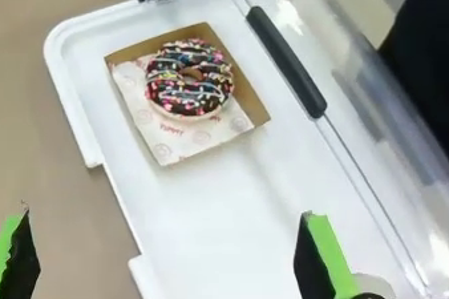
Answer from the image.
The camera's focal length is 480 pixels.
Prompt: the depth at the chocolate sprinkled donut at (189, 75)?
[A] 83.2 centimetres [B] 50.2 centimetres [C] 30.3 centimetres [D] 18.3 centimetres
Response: B

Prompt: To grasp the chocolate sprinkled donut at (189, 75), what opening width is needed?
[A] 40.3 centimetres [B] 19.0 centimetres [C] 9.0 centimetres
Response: C

